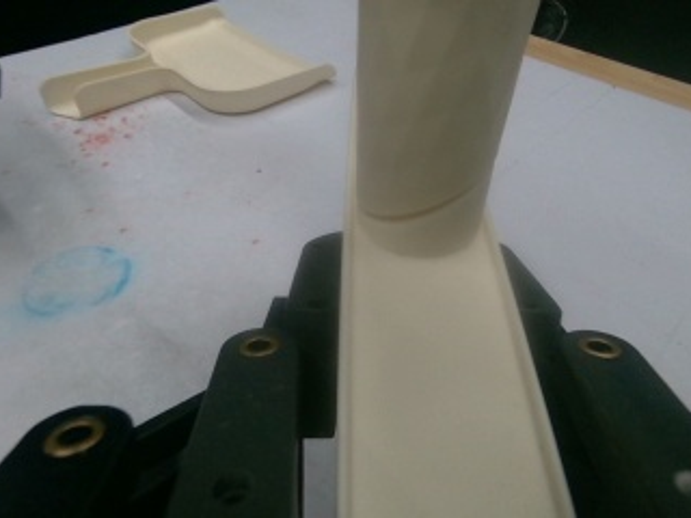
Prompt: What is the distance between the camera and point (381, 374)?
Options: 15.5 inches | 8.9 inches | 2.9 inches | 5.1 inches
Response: 2.9 inches

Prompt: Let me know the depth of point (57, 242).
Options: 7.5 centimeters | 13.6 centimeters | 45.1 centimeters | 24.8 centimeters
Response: 24.8 centimeters

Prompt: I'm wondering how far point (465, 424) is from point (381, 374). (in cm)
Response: 1.4 centimeters

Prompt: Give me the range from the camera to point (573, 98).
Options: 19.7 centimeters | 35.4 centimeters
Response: 35.4 centimeters

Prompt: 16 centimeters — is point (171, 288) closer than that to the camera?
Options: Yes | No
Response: No

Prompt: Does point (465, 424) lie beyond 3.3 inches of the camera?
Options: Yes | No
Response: No

